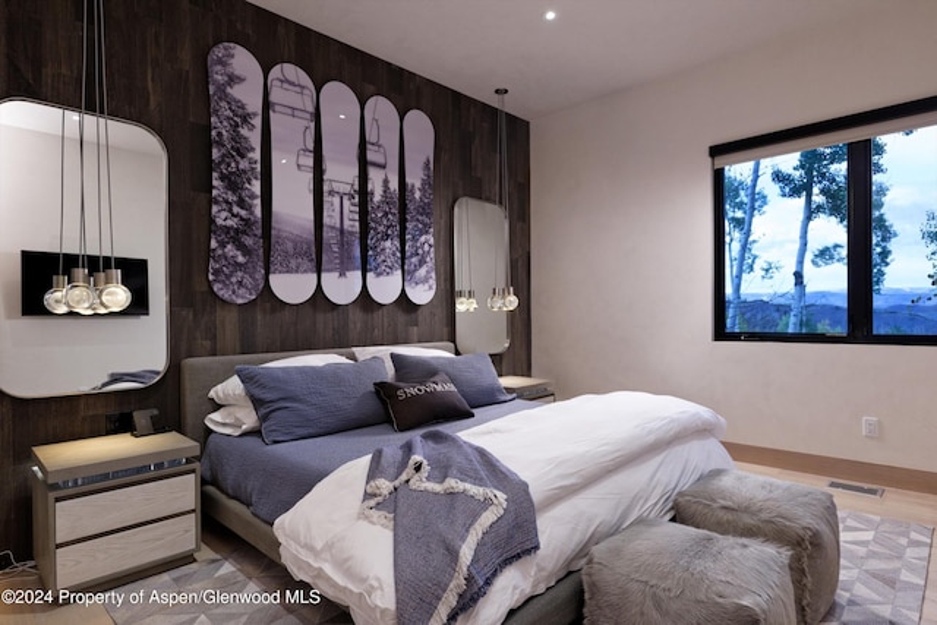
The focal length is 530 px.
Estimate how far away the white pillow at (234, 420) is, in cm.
275.0
